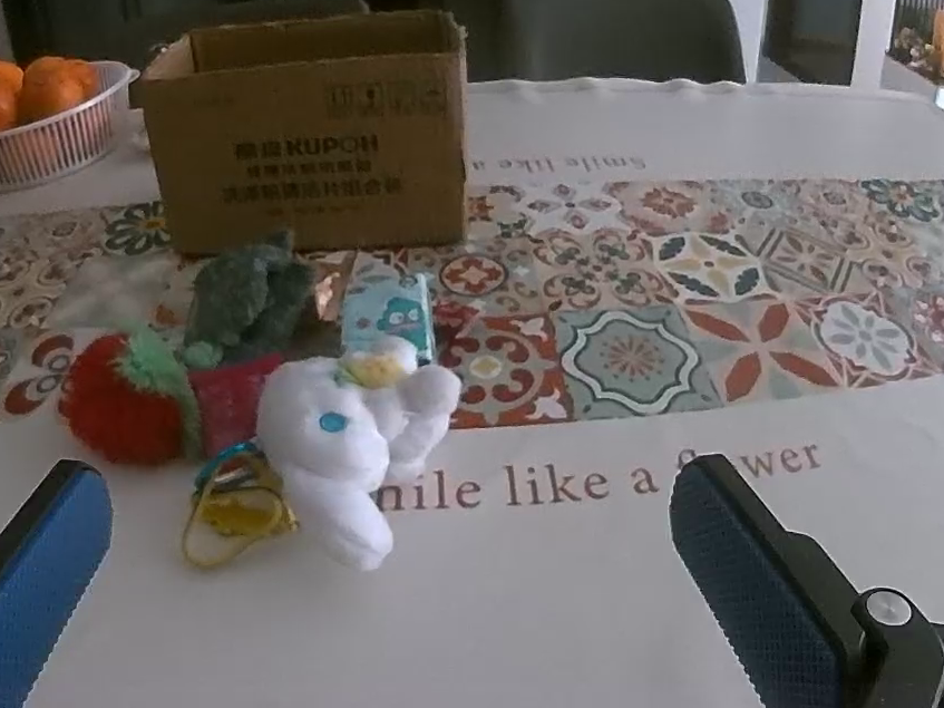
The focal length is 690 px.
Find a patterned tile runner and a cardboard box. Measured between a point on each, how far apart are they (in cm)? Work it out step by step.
Patterned tile runner: pixel (603, 299), depth ≈ 45.6 cm
Cardboard box: pixel (319, 128), depth ≈ 47.0 cm
Offset in the image plane ≈ 22.9 cm
Depth offset = 47.0 - 45.6 = 1.4 cm
Straight-line distance = √(offset in the image plane² + depth offset²) = √(22.9² + 1.4²) = 22.9 cm
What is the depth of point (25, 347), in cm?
45.3
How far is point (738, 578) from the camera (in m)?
0.08
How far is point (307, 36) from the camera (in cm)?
57.2
